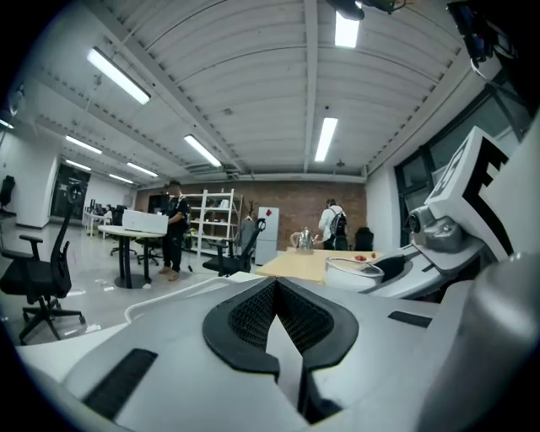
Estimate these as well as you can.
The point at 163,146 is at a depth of 2.50m.
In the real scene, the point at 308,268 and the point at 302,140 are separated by 2.61m, point to point.
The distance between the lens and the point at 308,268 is 0.63m.
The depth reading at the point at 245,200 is 3.87m.
